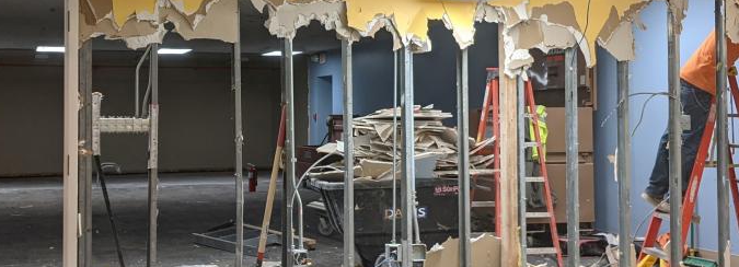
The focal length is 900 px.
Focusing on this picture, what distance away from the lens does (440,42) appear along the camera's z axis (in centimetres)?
1047

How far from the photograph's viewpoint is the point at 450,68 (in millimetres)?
10198

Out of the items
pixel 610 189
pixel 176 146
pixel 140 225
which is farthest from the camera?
pixel 176 146

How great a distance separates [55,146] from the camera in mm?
17863

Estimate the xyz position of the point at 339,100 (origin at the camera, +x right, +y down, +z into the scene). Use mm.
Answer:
(-507, -570, 15374)

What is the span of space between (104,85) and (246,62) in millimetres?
2945

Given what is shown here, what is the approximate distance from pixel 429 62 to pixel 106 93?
972cm

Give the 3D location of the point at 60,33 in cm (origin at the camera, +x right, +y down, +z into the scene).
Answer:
(-402, -130, 1159)

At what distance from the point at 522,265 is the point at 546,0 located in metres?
1.65

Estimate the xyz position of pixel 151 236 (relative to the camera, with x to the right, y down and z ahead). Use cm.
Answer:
(-116, 55, 479)

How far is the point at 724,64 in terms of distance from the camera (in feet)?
18.5

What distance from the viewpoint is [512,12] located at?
18.3ft

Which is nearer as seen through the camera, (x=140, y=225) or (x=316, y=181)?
(x=316, y=181)

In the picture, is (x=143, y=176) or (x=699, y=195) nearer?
(x=699, y=195)

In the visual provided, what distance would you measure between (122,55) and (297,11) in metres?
12.8

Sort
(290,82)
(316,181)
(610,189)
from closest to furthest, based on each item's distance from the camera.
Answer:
(290,82)
(316,181)
(610,189)

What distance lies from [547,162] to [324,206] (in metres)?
2.42

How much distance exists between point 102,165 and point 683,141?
382 cm

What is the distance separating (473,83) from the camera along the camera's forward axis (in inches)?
400

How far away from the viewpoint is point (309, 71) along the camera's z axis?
679 inches

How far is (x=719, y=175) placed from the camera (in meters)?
5.65

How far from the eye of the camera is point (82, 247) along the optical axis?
185 inches
